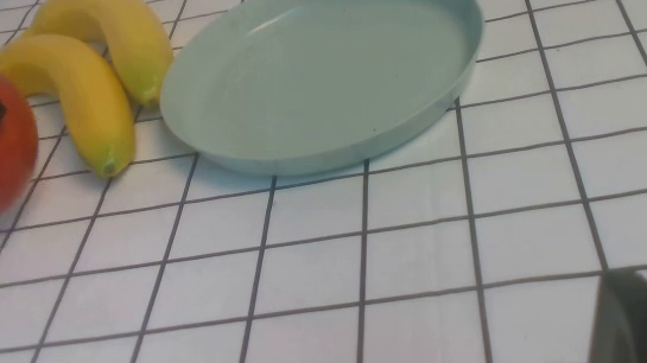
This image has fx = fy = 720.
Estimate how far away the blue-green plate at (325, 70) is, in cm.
41.0
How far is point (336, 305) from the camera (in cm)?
30.6
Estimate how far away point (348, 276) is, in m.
0.316
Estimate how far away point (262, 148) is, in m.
0.392
